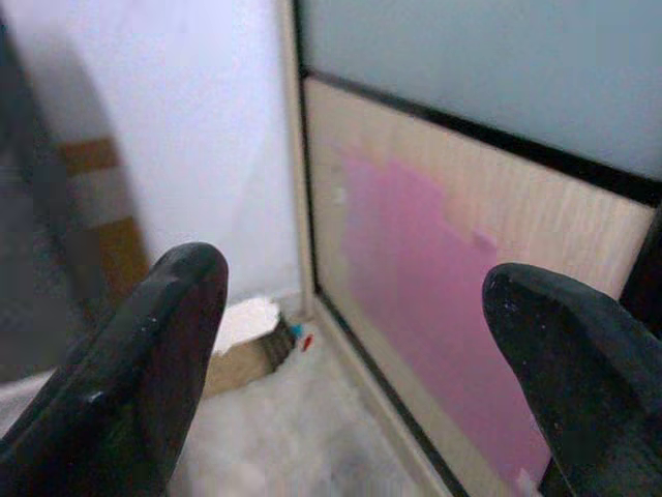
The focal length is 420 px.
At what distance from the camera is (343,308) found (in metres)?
0.96

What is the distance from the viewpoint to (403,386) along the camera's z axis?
786mm

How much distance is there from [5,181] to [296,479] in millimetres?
683

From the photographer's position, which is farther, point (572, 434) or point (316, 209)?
point (316, 209)

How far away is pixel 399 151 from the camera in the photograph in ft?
1.94

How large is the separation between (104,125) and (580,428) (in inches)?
34.96

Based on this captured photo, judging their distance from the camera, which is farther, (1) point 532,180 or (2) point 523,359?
(1) point 532,180

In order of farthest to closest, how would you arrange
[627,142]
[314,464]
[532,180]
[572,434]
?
[314,464], [532,180], [627,142], [572,434]

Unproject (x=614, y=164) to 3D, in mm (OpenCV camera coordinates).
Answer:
(223, -66, 333)

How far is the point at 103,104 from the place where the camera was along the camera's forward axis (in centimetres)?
76.3

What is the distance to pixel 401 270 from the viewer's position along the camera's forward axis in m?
0.68

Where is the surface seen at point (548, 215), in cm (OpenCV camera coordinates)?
(19.9, -2.9, 39.0)

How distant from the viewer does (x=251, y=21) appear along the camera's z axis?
787mm

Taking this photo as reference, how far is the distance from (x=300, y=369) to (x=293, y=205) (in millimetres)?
389

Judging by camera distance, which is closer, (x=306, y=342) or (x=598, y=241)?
(x=598, y=241)

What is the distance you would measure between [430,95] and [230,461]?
76.2 cm

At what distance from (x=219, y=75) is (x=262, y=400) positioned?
2.251 feet

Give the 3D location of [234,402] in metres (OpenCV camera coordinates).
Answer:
(-0.222, 0.343, 0.932)

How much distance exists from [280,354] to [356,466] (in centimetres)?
31.1

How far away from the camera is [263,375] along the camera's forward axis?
99.9cm

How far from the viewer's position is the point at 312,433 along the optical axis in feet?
2.87

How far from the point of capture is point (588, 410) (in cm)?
6.8

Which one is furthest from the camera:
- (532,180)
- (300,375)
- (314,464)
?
(300,375)
